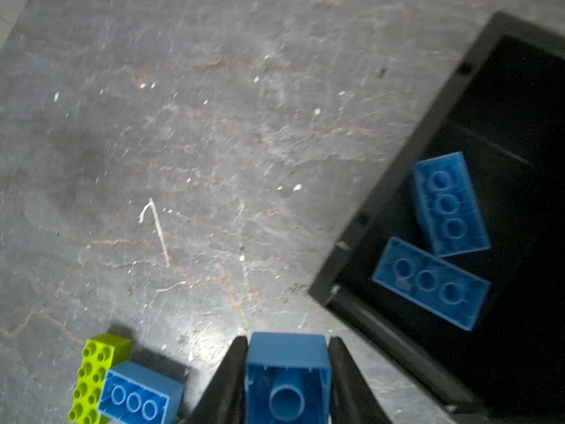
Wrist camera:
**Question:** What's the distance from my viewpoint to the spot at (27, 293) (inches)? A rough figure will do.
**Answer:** About 11 inches.

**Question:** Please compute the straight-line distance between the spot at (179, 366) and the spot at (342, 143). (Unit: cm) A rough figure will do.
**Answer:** About 24 centimeters.

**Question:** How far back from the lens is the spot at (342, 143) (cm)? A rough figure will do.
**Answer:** About 21 centimeters.

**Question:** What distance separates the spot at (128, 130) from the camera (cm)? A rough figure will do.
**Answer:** About 27 centimeters.

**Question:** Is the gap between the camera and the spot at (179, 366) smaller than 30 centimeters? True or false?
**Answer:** True.

